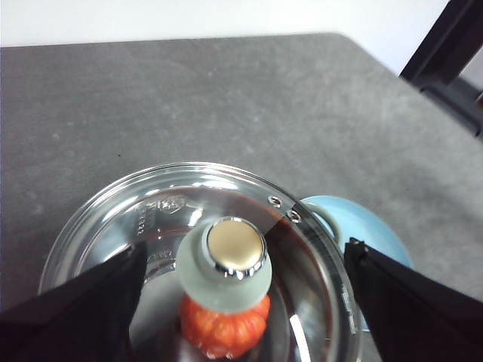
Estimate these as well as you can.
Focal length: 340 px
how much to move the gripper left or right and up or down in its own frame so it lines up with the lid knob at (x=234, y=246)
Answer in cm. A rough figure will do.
left by 1, down by 5
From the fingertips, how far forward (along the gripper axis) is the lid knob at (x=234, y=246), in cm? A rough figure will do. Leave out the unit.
8
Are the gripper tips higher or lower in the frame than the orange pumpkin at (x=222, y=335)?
Higher.
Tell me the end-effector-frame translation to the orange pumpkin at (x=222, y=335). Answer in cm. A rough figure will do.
left by 2, down by 14, forward by 10
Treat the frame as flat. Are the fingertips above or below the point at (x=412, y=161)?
Below.
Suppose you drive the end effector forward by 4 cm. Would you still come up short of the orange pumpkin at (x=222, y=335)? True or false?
True.
